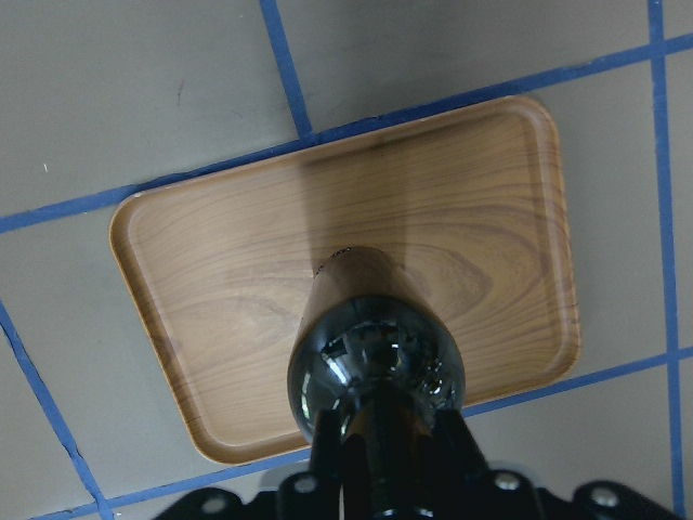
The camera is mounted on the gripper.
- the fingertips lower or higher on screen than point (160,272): lower
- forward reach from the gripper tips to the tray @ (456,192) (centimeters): 20
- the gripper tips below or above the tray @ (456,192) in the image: below
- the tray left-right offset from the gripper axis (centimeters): right by 6
